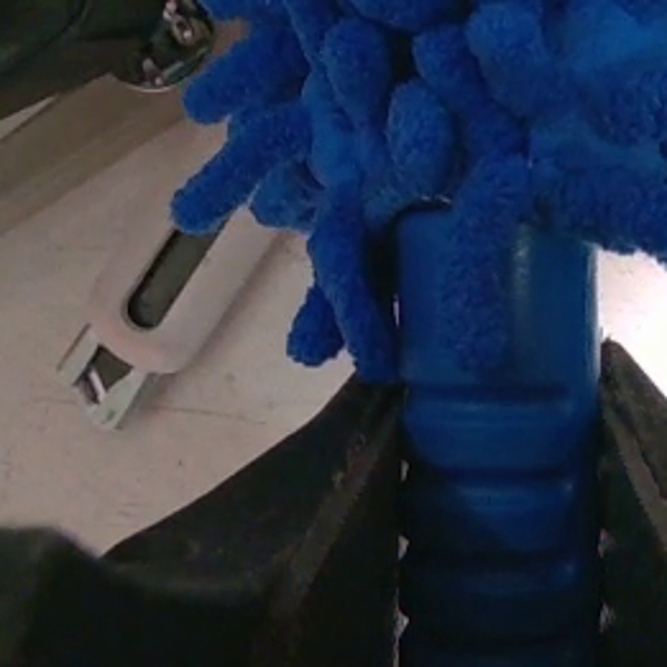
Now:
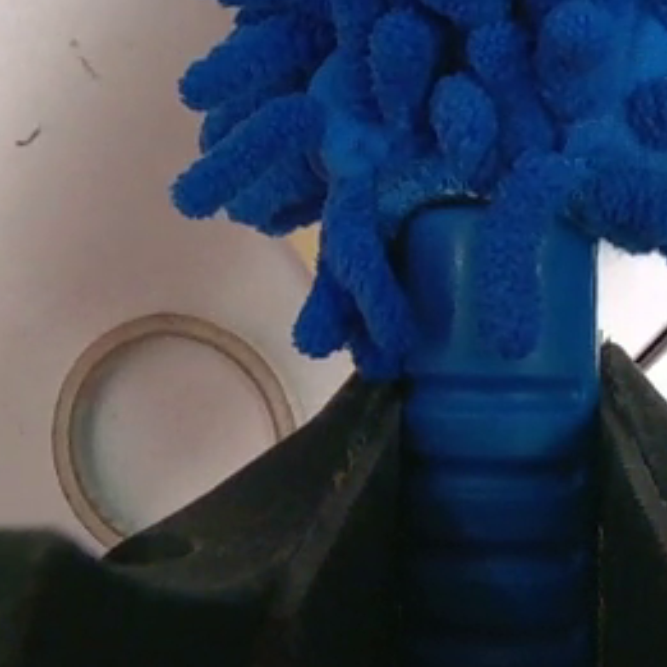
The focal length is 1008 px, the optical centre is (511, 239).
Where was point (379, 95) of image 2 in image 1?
moved
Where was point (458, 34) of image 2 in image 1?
moved
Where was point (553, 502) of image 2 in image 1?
moved
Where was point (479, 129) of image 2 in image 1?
moved
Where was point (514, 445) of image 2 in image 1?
moved
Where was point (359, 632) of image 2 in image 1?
on the gripper
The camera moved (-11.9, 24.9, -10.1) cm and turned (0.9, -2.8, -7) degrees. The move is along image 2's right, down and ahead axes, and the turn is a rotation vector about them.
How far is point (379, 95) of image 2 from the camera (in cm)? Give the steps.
Same point in image 1: it moved, so can't triangulate
Estimated depth ≈ 11.2 cm
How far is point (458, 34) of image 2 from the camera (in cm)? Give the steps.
Same point in image 1: it moved, so can't triangulate
Estimated depth ≈ 11.1 cm
